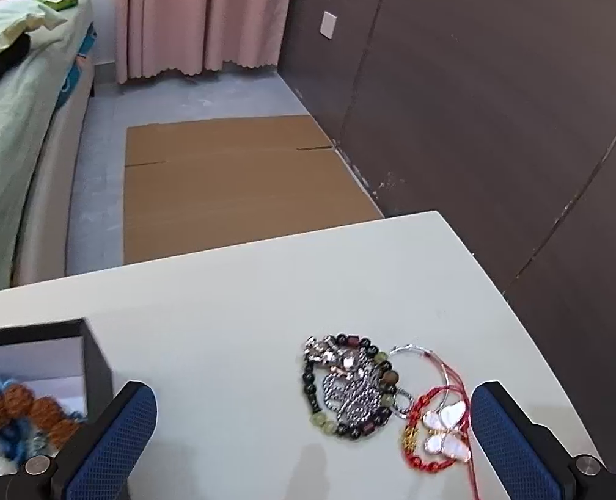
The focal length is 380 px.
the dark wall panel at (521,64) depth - 55.4 centimeters
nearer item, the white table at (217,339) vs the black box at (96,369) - the black box
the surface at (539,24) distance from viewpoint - 48.9 centimeters
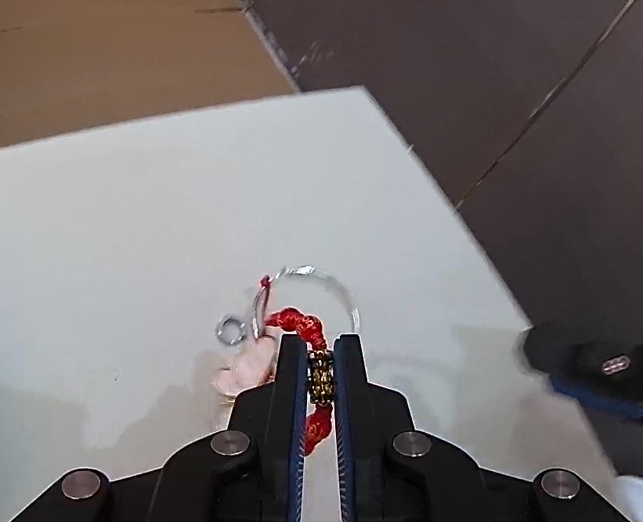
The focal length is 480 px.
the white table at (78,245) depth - 19.9 centimeters
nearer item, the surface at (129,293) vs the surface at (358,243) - the surface at (129,293)
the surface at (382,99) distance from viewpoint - 80.5 centimeters
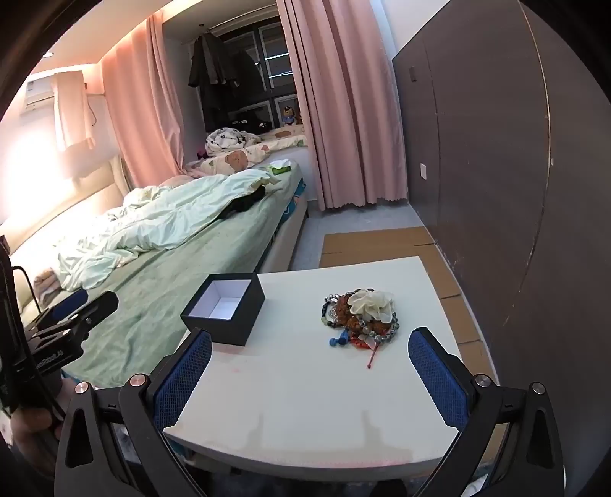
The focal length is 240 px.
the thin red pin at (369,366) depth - 27.2 centimeters
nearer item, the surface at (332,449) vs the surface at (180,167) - the surface at (332,449)
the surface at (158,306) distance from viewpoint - 46.9 centimeters
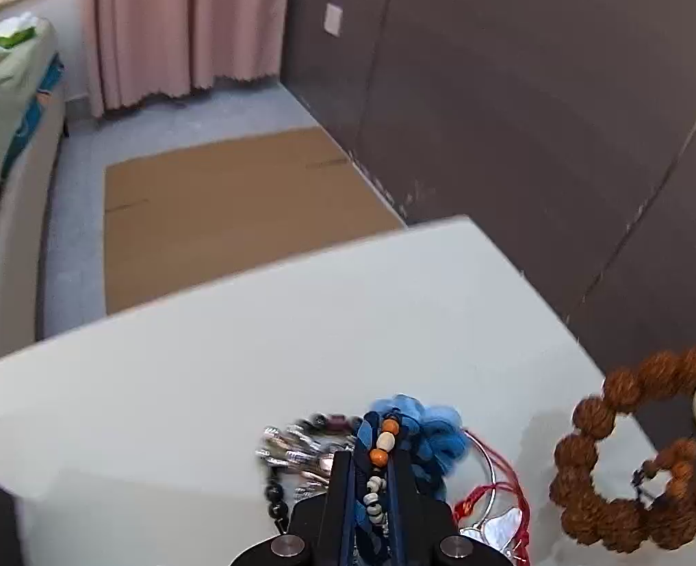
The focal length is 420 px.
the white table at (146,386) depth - 17.4 centimeters
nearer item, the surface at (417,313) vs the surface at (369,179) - the surface at (417,313)
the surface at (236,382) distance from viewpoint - 18.2 centimeters
